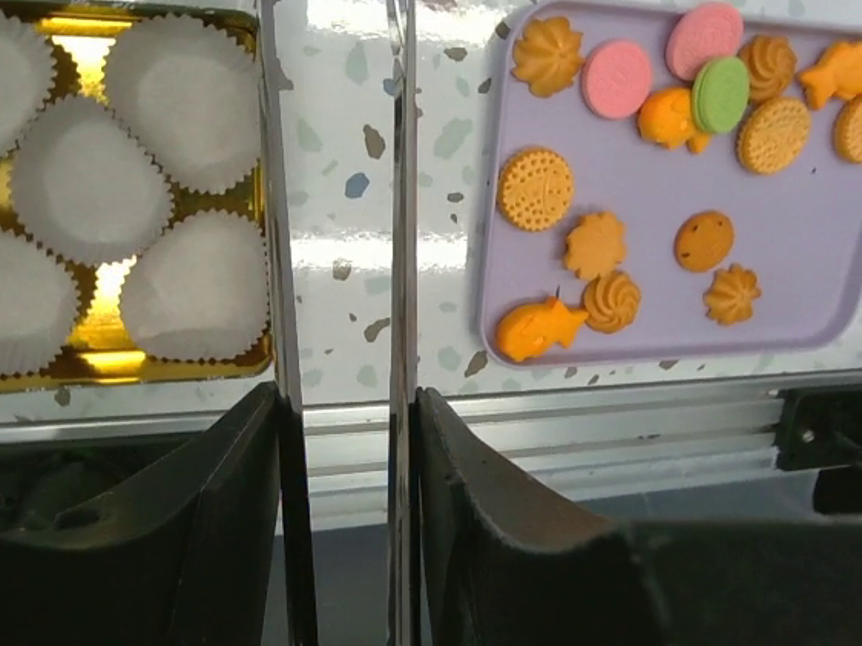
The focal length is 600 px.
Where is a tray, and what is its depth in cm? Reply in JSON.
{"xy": [795, 217], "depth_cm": 41.6}
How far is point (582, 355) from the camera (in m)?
0.405
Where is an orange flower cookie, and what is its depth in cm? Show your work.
Pixel: (546, 51)
Edge pixels: (547, 20), (547, 97)
Size in the image = 97 - 20 = 77 px
True size: about 4.0 cm
Distance from the camera = focal length * true size / size in the image = 600 * 4.0 / 77 = 31.2 cm
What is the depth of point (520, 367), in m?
0.383
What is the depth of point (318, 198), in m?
0.335
